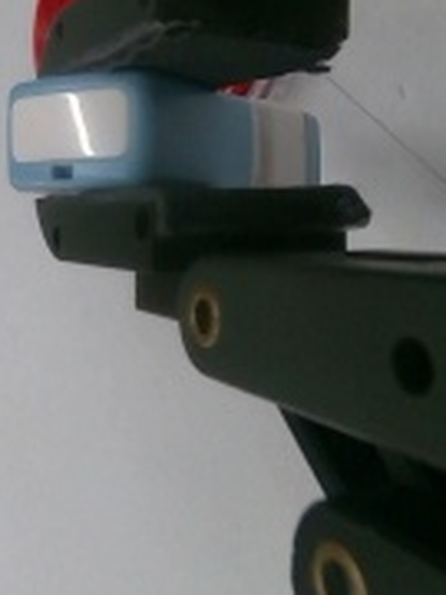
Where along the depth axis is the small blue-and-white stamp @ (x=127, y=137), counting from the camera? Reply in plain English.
The depth is 9.4 centimeters.

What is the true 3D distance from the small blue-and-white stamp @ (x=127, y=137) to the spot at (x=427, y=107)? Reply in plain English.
roughly 8.5 centimeters

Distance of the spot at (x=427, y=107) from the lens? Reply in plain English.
Looks like 15.3 centimeters.

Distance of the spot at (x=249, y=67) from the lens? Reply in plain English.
That's 9.3 centimeters.

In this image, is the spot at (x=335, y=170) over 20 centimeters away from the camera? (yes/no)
No.

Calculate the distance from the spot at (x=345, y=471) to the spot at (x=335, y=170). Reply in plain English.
Approximately 10.1 centimeters.

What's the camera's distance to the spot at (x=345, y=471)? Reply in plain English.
Roughly 7.7 centimeters.

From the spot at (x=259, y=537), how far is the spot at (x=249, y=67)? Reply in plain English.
I'd say 12.5 centimeters.

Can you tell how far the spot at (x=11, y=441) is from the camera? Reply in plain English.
I'd say 22.8 centimeters.

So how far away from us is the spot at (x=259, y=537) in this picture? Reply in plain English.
It's about 18.3 centimeters away.

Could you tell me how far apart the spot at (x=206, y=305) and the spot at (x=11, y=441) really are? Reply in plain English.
Best guess: 16.6 centimeters.

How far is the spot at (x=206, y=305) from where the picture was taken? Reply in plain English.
Its depth is about 8.1 centimeters.

